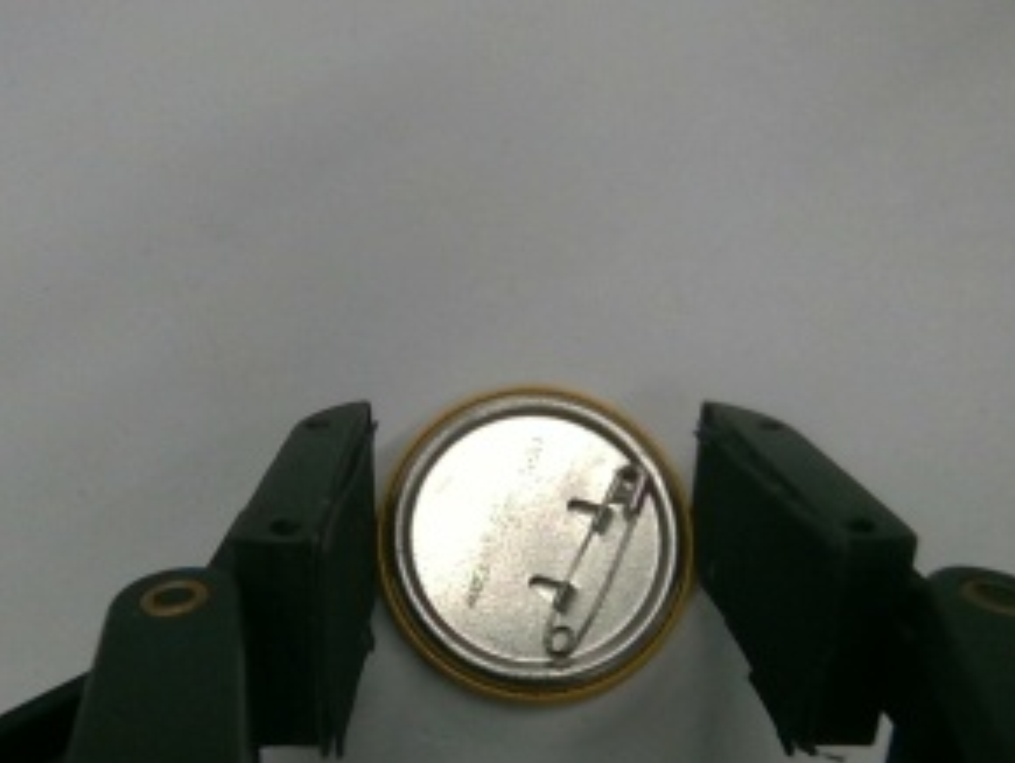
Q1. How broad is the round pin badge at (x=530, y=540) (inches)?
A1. 1.4 inches.

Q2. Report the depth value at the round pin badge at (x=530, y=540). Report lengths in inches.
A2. 3.6 inches.

